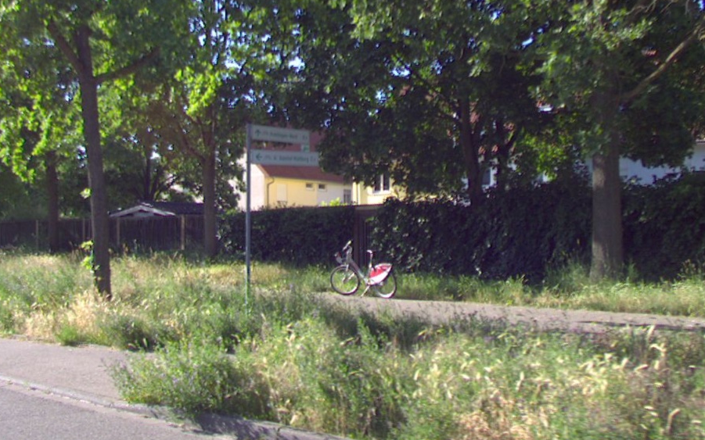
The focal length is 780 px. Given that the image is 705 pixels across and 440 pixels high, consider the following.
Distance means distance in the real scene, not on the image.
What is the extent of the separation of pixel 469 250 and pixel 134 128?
9434mm

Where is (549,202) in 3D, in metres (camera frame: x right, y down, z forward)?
(4.85, -0.42, 19.92)

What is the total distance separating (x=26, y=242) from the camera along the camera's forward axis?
36814 mm

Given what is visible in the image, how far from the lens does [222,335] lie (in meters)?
9.51

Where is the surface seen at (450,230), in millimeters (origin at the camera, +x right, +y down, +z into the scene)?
(2593, 284, 21390)

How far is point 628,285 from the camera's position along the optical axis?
14839 millimetres

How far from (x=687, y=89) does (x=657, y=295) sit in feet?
28.1

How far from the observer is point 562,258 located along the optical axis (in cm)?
1879

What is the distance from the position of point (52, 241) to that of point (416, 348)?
82.5 ft

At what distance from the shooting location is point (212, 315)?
1149cm

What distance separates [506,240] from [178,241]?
13672mm

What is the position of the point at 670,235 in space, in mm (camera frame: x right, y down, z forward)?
(7032, 340, 18141)

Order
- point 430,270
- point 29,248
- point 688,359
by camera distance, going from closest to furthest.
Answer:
point 688,359
point 430,270
point 29,248

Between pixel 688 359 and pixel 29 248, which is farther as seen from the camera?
pixel 29 248

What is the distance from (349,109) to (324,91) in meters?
0.90

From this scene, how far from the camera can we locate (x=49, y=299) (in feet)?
41.0

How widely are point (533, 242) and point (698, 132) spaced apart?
16.8ft

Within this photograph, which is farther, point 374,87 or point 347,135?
point 347,135

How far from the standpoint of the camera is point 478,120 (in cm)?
2223

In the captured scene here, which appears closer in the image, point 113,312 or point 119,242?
point 113,312

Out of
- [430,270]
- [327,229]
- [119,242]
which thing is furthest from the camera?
[119,242]

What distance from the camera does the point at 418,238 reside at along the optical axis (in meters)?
22.0

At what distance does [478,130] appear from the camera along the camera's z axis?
2218 centimetres
